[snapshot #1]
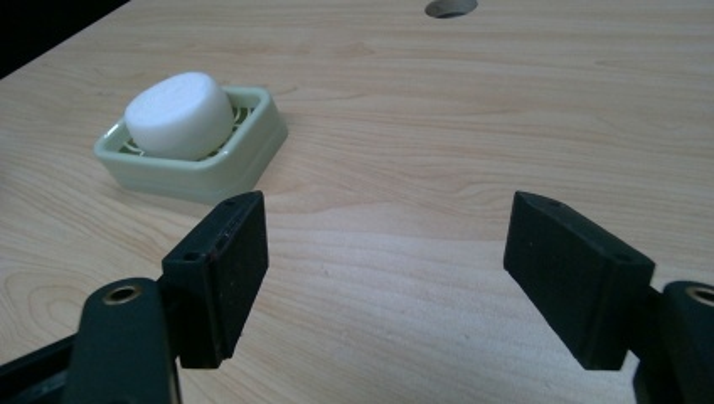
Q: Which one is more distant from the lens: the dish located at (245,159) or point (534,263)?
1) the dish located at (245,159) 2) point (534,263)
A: 1
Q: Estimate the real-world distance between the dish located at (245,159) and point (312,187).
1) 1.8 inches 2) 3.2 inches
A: 1
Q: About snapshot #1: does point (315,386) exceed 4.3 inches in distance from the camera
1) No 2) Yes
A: 2
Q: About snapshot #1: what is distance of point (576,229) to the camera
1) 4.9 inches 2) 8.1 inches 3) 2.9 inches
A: 3
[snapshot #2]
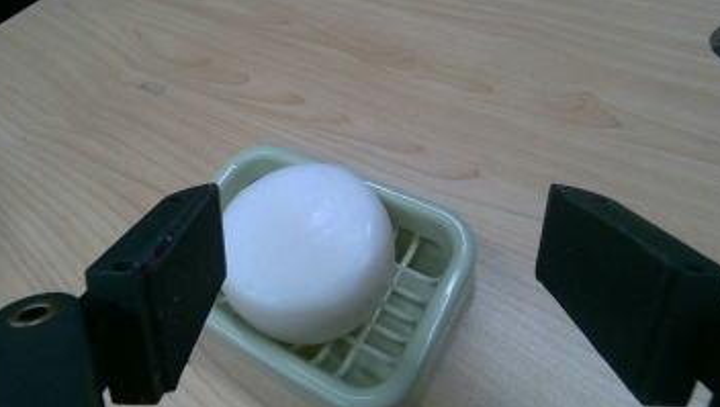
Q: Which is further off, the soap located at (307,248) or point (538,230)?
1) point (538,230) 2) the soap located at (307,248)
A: 1
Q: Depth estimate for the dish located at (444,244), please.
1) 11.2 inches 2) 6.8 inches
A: 2
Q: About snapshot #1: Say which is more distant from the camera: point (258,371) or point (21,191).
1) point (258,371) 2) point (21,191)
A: 2
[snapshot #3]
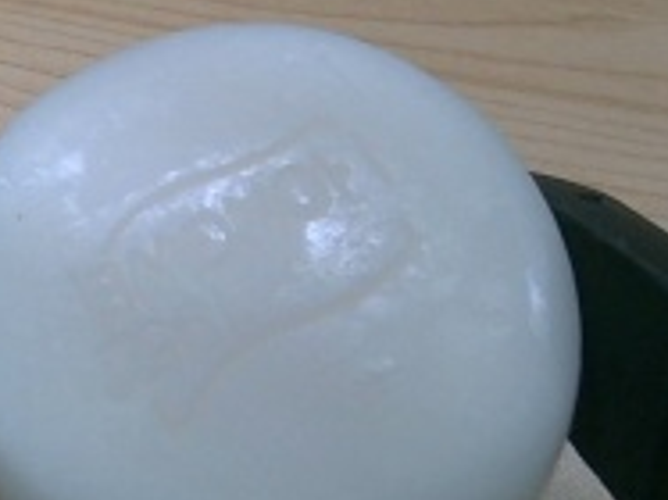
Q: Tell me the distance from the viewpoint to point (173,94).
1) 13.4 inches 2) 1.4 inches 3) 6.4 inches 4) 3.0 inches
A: 4
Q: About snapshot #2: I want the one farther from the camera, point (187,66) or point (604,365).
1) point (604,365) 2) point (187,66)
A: 2
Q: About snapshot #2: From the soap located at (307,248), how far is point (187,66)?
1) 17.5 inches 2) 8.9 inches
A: 2
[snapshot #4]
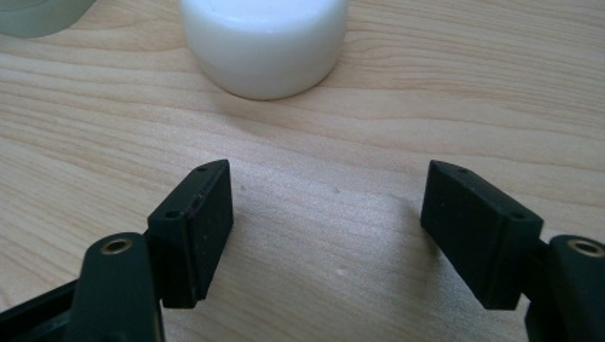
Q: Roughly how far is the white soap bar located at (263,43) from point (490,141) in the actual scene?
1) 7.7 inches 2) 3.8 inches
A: 2
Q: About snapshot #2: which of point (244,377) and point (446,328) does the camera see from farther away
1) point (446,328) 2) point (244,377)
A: 2
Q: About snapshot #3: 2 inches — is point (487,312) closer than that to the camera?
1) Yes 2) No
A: 2
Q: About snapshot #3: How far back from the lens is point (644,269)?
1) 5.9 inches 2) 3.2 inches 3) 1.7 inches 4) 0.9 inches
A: 2
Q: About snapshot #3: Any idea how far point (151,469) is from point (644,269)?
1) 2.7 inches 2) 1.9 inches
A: 2
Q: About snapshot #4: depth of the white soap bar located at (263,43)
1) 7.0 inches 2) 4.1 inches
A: 2
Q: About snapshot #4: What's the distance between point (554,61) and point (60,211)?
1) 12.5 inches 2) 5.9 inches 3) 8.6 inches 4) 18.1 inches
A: 3
